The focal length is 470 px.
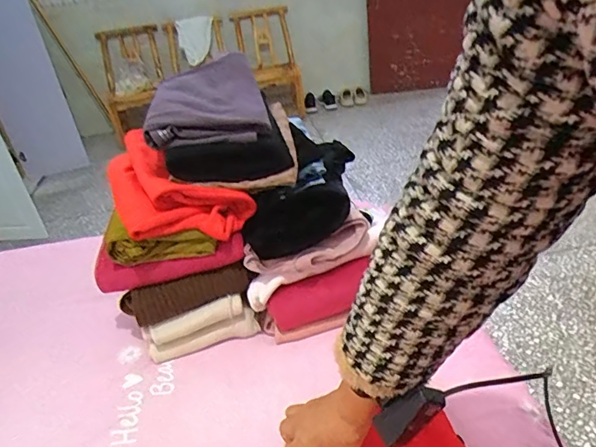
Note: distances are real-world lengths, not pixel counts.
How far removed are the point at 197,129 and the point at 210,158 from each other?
45 mm

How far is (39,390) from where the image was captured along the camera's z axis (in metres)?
0.727

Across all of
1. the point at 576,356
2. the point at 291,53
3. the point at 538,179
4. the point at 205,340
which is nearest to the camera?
the point at 538,179

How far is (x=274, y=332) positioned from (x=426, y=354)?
405 mm

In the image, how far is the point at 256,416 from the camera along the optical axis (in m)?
0.653

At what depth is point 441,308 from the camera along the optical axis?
35.8 cm

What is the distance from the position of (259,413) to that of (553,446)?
1.240 ft

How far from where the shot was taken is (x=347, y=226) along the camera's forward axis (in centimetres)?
72.2

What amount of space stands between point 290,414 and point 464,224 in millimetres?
370

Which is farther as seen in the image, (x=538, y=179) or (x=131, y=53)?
(x=131, y=53)

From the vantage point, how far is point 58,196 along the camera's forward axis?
7.452 feet

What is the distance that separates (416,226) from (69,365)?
0.656m

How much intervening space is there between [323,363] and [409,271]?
38.6 cm

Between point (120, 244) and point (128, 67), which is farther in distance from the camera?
point (128, 67)

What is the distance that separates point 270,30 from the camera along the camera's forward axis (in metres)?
2.700

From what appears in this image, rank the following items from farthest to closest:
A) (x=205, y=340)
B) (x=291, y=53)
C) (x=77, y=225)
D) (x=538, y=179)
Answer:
(x=291, y=53) > (x=77, y=225) > (x=205, y=340) > (x=538, y=179)

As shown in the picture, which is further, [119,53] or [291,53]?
[291,53]

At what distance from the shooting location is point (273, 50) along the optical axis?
2.746 metres

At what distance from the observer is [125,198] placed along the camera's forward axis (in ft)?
2.303

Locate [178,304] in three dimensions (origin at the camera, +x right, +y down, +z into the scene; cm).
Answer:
(-18.9, 12.8, 73.8)

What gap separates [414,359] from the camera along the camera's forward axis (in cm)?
39.9

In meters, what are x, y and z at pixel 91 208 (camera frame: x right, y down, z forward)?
(-0.996, -0.071, 2.242)

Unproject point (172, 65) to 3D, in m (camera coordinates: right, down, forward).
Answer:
(-0.732, -0.925, 2.710)
